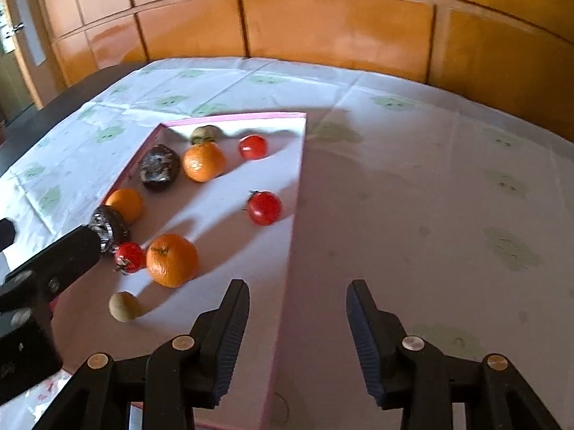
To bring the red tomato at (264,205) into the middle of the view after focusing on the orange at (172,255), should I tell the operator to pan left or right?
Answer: right
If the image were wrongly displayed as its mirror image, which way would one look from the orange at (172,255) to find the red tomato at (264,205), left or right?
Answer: left
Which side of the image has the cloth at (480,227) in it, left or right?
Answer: right
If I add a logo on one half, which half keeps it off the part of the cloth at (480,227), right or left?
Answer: left
